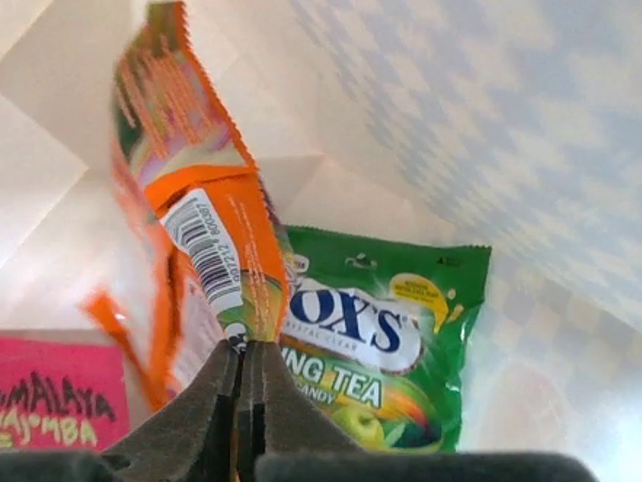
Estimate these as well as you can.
**Question:** Can you tell how far pixel 335,166 is from the camera? In cm, please. Tell me briefly.
**Answer:** It's 32.6 cm away.

**Question:** From where the camera stands, is the orange-red bag near 200,206 or the green packet near 393,353 closer? Tell me briefly.
**Answer:** The orange-red bag is in front.

**Question:** Does the camera see pixel 504,325 from a shorter distance than pixel 246,190? (Y/N)
**Answer:** N.

